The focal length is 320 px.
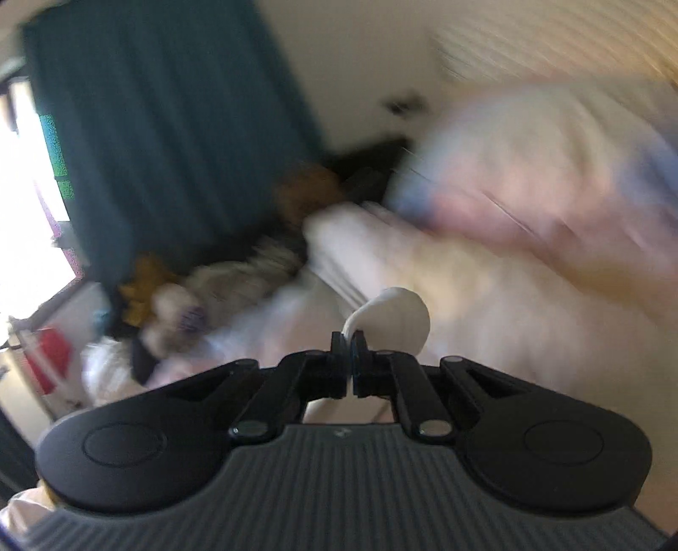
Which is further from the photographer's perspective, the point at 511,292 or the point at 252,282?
the point at 252,282

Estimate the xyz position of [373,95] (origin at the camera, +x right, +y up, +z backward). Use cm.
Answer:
(12.7, 78.3, -132.1)

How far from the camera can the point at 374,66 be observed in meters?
1.206

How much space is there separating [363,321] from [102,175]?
1.523 m

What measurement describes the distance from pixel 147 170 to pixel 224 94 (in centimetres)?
56.1

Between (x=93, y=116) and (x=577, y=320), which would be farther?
(x=93, y=116)

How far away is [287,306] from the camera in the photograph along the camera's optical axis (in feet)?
1.745

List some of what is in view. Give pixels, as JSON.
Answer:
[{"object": "cream garment", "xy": [396, 314]}]

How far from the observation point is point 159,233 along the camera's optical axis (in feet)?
4.255

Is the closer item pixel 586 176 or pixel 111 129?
pixel 586 176

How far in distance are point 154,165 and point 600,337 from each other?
161.3 centimetres

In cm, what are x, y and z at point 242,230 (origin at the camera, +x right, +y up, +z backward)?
(-50.7, 16.3, -149.2)

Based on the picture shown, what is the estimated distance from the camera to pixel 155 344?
0.897 metres

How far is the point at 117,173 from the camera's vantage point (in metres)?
1.132

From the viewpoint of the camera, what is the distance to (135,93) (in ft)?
3.662

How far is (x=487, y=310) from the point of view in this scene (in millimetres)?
282

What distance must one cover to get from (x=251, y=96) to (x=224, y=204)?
2.014 ft

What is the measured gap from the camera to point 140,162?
1197 mm
